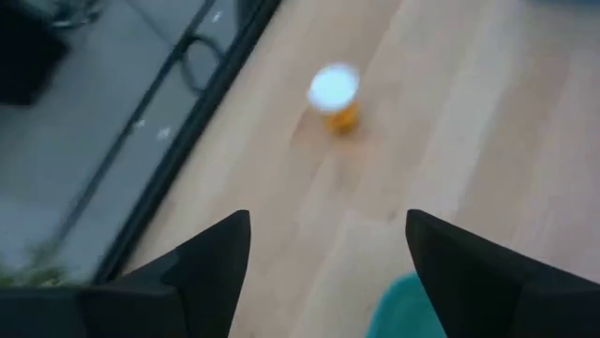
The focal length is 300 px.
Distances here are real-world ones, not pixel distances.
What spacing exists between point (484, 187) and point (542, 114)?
9.2cm

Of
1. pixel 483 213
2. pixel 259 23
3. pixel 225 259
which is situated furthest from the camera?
pixel 259 23

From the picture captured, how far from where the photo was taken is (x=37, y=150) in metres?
1.627

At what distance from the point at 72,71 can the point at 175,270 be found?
221.2cm

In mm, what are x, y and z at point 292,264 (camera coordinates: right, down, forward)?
(-10, 91, 301)

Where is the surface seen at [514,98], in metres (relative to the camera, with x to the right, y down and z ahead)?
(0.209, -0.073, 0.297)

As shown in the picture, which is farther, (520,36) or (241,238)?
(520,36)

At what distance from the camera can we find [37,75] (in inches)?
66.61

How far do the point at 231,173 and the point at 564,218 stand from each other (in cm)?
32.3

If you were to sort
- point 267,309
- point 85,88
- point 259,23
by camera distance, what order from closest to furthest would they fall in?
1. point 267,309
2. point 259,23
3. point 85,88

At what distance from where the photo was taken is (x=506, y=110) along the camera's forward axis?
296mm

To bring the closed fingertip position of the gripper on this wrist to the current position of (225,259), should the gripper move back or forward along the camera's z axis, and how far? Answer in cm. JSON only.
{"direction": "back", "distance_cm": 2.7}

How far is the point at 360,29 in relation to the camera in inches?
14.56

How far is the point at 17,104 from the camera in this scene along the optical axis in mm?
1780

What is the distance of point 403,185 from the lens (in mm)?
298

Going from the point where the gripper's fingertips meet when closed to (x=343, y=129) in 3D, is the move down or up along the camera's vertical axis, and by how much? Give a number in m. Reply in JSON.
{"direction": "up", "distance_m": 0.065}

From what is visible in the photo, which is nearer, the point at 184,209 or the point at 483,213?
the point at 483,213

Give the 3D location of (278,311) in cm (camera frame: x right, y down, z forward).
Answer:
(-2.3, 13.3, 29.0)

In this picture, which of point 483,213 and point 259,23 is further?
point 259,23

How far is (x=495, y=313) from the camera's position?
0.214ft

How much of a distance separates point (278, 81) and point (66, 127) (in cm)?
177.3

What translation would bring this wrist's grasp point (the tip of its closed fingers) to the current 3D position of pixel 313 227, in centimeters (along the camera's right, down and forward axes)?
(0.1, 3.7, 19.8)

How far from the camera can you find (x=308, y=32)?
389 millimetres

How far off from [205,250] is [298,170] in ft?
0.848

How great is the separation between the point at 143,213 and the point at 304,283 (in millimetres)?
200

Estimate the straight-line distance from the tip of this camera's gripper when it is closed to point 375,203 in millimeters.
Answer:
200

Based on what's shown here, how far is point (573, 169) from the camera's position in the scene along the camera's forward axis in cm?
26.5
